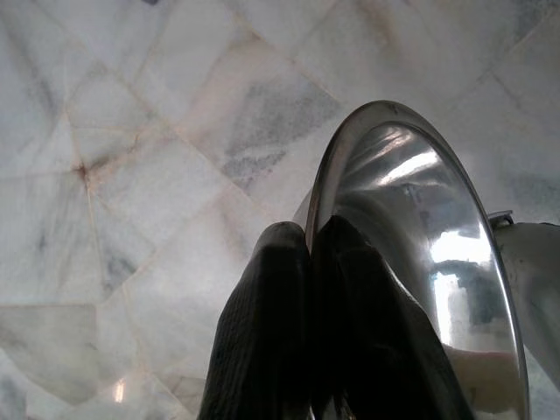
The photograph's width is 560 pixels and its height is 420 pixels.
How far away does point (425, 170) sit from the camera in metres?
0.182

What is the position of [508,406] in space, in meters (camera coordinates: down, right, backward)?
(0.097, 0.112, -0.175)

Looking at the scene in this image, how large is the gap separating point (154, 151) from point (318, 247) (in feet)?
2.562

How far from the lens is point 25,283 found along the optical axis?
910 mm

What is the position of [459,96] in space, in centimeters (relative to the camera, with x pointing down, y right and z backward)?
(-20.2, 31.1, -62.0)

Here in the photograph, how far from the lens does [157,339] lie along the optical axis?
2.687 ft

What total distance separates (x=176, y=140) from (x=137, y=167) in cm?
11.7

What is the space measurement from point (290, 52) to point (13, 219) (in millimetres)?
816

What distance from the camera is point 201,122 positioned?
0.752 metres

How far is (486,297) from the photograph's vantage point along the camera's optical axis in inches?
7.75

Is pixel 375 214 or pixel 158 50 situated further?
pixel 158 50

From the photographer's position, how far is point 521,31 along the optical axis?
59.2cm

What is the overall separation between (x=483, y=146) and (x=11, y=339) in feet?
3.952

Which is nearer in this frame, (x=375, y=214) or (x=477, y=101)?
(x=375, y=214)

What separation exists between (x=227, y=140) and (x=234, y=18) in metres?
0.250

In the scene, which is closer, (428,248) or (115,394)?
(428,248)

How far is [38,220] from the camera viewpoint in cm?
88.8

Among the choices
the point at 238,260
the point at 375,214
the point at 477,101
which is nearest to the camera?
the point at 375,214

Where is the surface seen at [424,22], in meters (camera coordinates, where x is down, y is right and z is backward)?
(-0.340, 0.254, -0.630)

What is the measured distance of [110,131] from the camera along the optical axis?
2.698ft

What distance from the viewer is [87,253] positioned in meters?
0.855

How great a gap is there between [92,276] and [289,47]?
0.697m

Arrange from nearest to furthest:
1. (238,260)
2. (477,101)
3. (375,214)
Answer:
(375,214) → (477,101) → (238,260)
